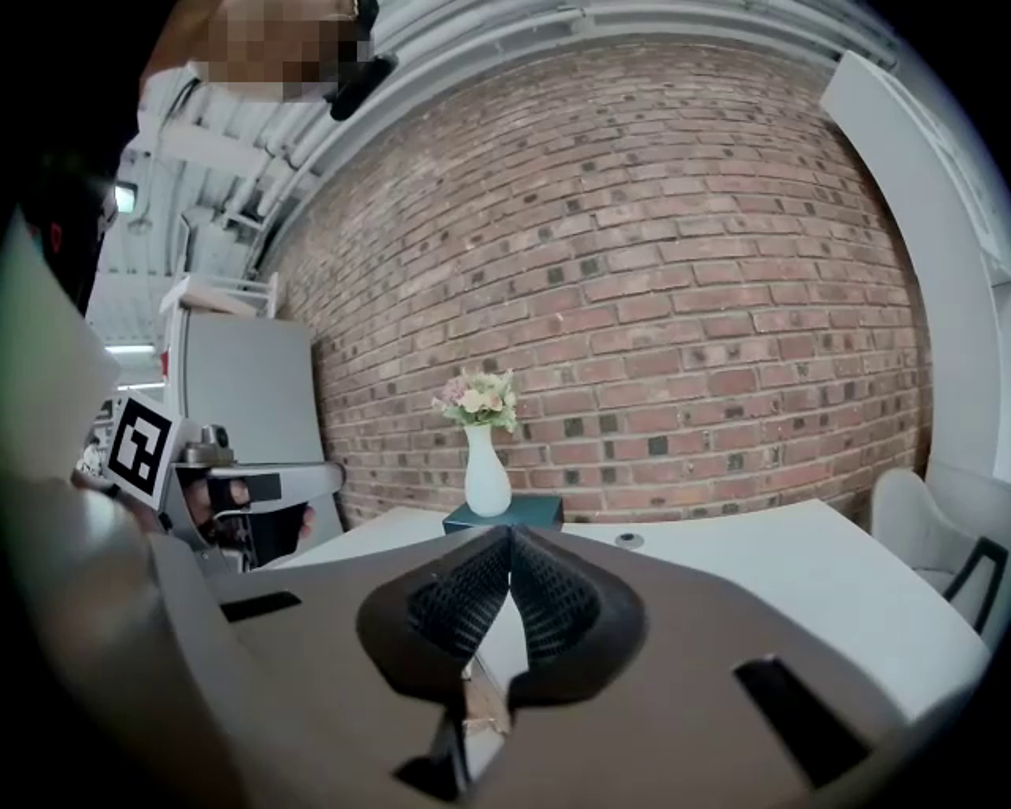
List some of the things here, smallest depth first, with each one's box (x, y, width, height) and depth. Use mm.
flower bouquet: [433, 371, 84, 62]; 447 mm
white vase: [464, 425, 48, 93]; 499 mm
dark teal box: [444, 495, 120, 39]; 502 mm

